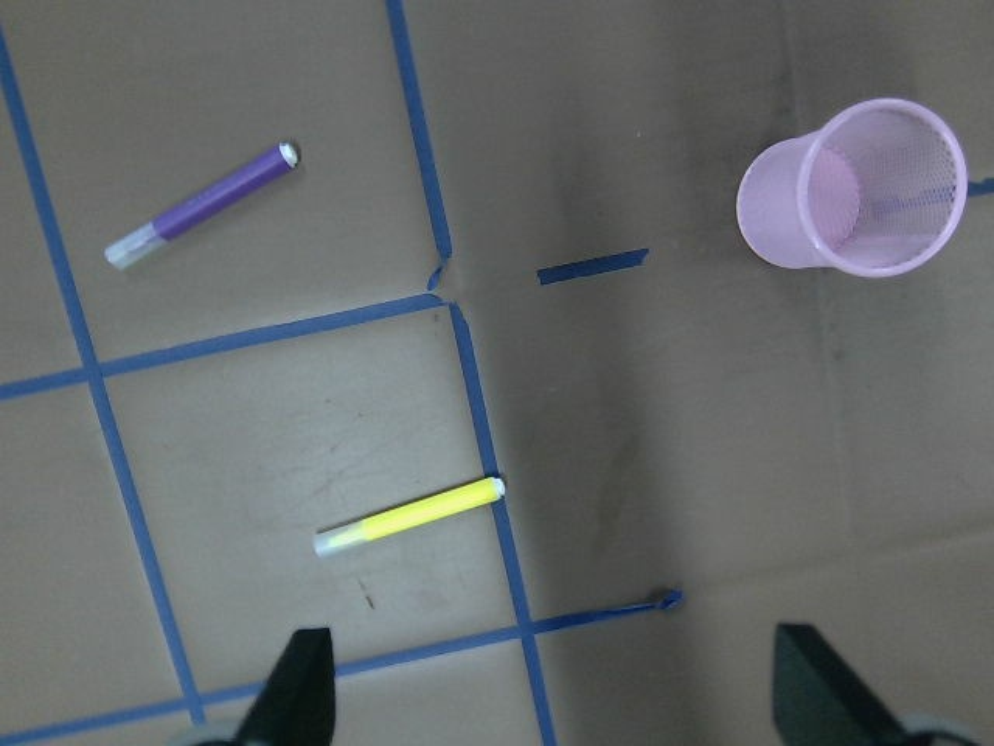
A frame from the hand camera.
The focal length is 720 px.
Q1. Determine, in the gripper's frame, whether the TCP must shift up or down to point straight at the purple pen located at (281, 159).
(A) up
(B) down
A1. (A)

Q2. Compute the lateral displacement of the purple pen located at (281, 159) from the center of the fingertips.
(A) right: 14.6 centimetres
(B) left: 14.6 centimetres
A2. (B)

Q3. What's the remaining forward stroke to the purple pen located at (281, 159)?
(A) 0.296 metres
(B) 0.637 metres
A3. (A)

